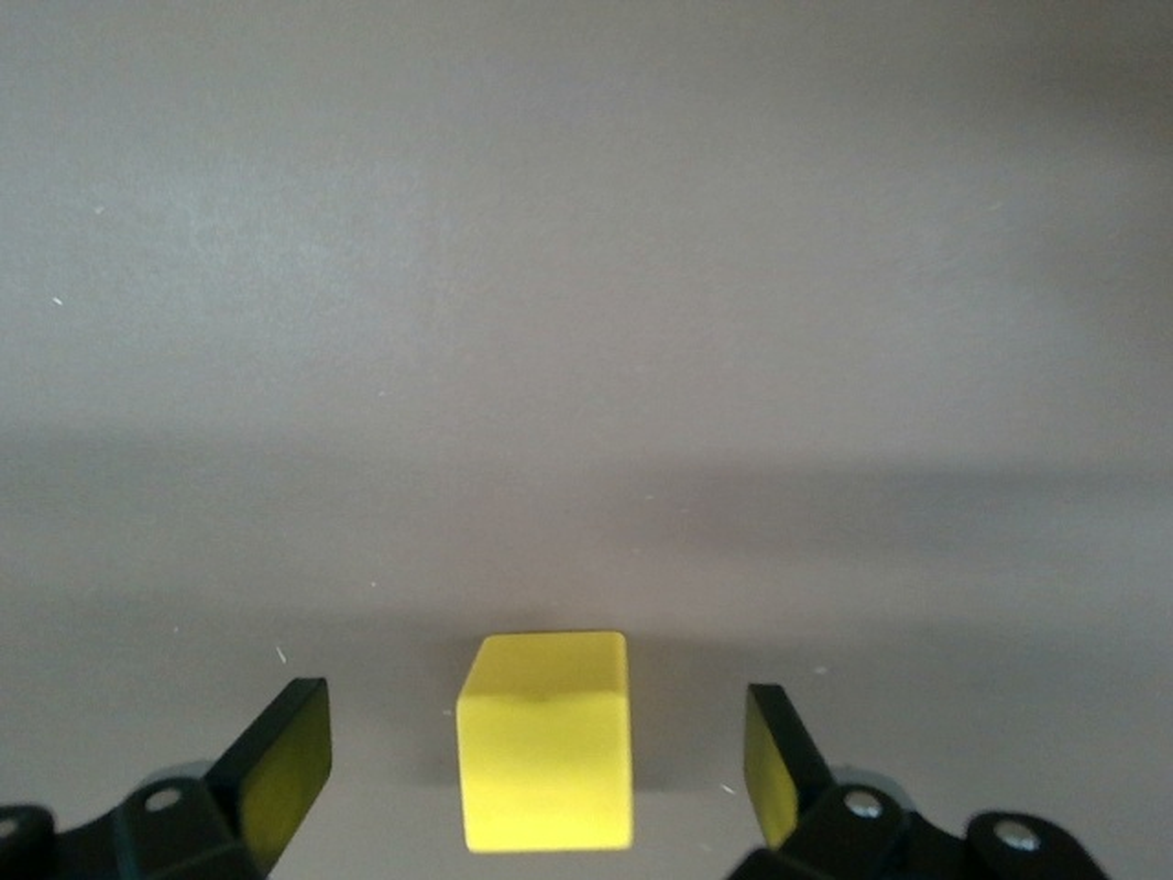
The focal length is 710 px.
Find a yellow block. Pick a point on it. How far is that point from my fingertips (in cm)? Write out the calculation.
Where the fingertips would meet: pixel (544, 701), depth ~ 16.4 cm
Yellow block: pixel (543, 710), depth ~ 20.2 cm
Ahead = object depth - fingertip depth = 20.2 - 16.4 = 3.8 cm
Right of the fingertips ~ -0.3 cm
Down from the fingertips ~ 1.7 cm
Distance = sqrt(ahead**2 + right**2 + down**2) = sqrt(3.8**2 + (-0.3)**2 + 1.7**2) = 4.2 cm
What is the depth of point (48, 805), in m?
0.26
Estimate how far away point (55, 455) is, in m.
0.25
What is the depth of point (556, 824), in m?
0.20
